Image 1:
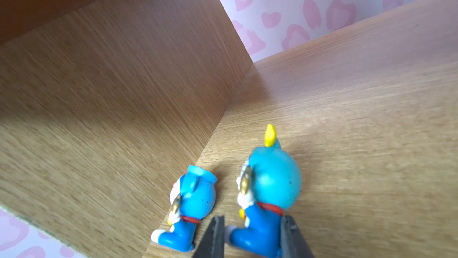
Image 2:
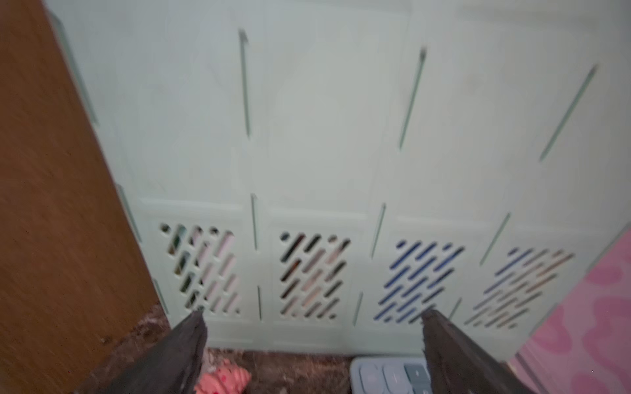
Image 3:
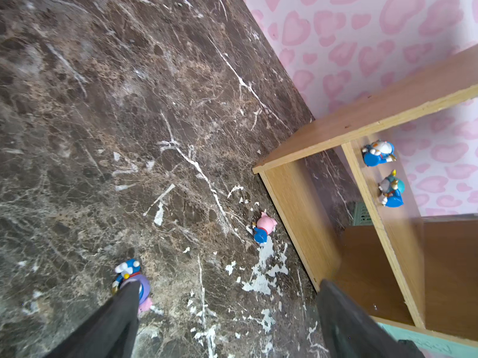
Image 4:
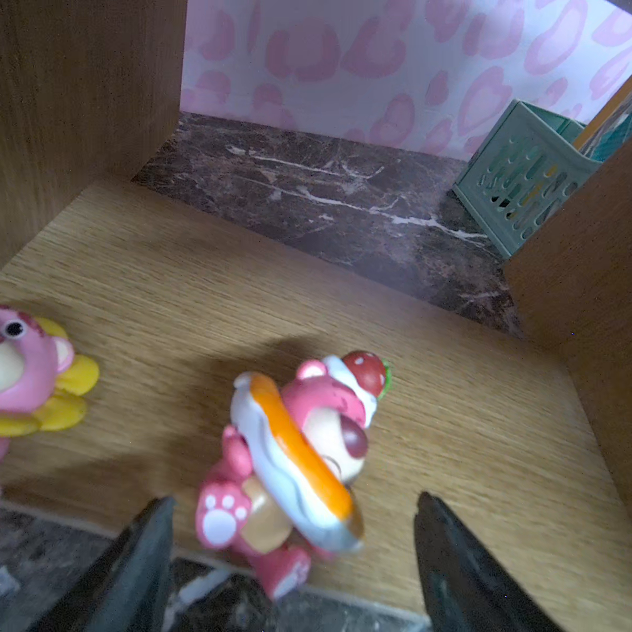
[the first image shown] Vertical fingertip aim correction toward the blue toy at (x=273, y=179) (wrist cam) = up
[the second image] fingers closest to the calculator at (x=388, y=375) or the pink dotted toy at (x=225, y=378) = pink dotted toy
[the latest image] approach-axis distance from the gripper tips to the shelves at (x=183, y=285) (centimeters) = 9
